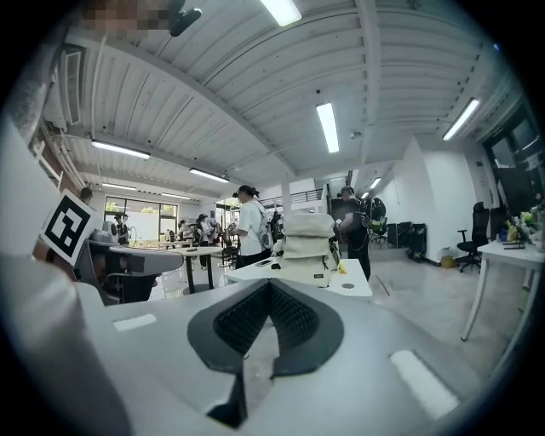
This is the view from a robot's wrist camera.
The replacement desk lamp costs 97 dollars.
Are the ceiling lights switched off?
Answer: No, the ceiling lights are on.
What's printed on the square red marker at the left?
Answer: It's black and white, not red.
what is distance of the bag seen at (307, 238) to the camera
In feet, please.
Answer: 2.2
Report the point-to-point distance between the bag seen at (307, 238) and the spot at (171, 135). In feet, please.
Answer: 9.7
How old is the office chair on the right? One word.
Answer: Unknown
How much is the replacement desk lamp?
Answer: 97 dollars
